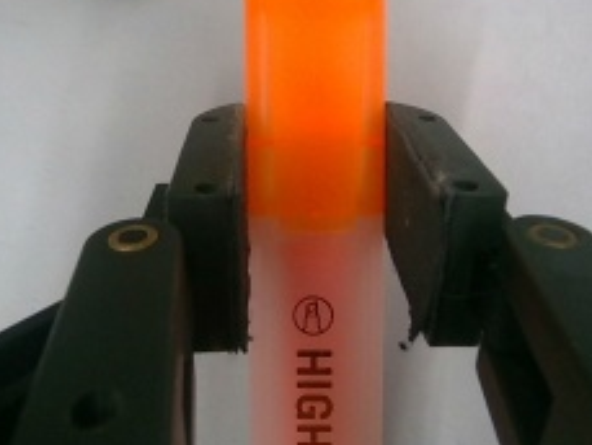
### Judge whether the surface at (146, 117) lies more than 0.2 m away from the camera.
no

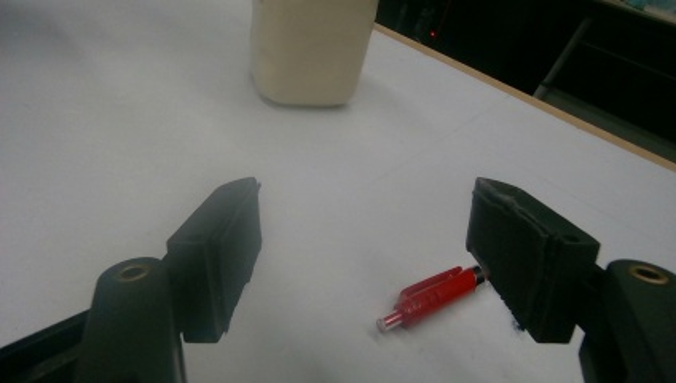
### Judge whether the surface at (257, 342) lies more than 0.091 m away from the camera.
yes

